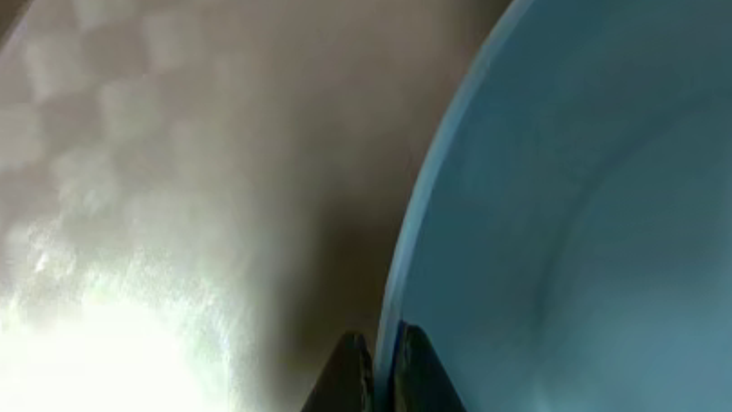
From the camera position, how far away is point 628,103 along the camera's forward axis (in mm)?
122

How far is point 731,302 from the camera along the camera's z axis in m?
0.132

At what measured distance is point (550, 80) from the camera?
0.113 meters

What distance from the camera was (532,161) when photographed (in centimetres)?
11.6

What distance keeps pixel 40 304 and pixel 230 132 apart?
54 mm

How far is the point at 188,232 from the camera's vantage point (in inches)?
5.07

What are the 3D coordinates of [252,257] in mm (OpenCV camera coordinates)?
(-25, 11, 130)

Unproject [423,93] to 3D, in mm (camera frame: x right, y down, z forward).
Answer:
(13, -26, 133)

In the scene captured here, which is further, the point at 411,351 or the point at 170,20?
the point at 170,20

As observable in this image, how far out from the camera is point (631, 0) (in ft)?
0.371

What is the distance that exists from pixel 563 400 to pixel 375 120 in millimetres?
72

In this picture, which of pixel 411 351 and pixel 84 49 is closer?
pixel 411 351

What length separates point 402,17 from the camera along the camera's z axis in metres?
0.132

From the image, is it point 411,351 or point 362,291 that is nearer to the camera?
point 411,351

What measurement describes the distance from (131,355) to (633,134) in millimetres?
118

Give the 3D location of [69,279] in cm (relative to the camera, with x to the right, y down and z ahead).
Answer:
(-6.3, 1.5, 12.7)

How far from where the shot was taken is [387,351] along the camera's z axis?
0.087m

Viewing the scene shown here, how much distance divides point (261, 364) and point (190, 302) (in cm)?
2.0

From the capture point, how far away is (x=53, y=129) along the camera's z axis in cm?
12.5

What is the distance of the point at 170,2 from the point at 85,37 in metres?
0.020

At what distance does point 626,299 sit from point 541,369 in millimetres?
25
